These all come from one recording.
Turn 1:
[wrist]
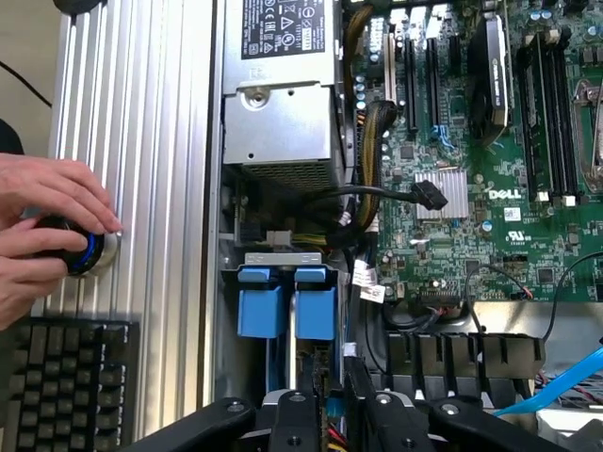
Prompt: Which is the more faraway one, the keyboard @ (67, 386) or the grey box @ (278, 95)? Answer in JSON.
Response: {"result": "keyboard"}

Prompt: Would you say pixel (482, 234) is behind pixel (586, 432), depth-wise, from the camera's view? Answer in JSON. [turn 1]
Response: {"result": true}

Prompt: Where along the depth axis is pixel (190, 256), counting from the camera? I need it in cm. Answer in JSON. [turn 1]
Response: {"result_cm": 39.4}

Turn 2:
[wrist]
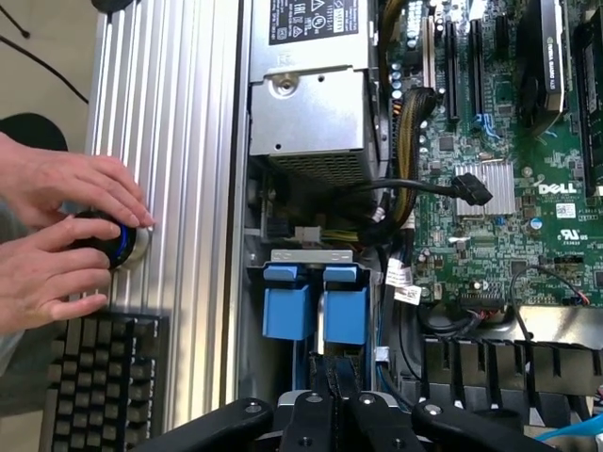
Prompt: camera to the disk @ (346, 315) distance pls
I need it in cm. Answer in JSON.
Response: {"result_cm": 19.1}

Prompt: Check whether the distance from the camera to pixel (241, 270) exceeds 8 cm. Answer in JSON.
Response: {"result": true}

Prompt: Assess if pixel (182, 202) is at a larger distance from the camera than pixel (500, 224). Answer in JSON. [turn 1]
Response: {"result": true}

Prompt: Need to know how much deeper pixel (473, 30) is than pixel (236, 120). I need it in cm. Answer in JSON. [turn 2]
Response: {"result_cm": 11.6}

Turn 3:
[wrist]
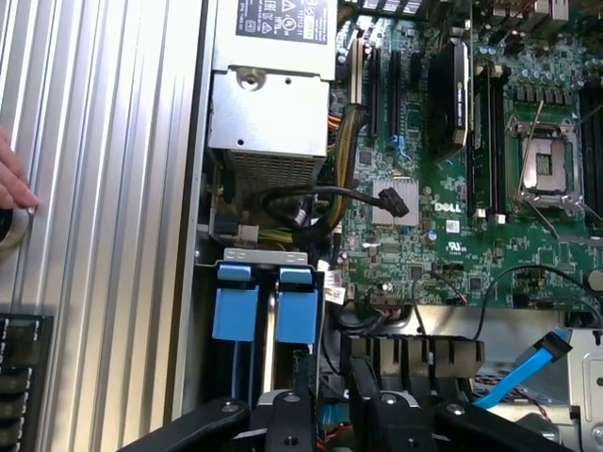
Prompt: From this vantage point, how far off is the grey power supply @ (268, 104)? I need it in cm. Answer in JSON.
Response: {"result_cm": 19.9}

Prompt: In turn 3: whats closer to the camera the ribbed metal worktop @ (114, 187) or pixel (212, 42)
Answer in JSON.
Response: {"result": "pixel (212, 42)"}

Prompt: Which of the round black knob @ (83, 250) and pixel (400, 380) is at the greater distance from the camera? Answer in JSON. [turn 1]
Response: {"result": "round black knob @ (83, 250)"}

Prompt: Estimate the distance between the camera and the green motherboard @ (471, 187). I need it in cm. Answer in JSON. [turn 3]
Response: {"result_cm": 35.7}

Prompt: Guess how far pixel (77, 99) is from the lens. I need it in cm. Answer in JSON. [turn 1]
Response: {"result_cm": 44.4}

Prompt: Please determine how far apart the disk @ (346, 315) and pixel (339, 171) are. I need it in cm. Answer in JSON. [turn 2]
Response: {"result_cm": 8.8}

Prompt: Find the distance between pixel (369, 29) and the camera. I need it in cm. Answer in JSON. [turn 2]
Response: {"result_cm": 20.4}

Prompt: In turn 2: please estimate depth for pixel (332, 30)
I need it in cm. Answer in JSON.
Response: {"result_cm": 20.1}

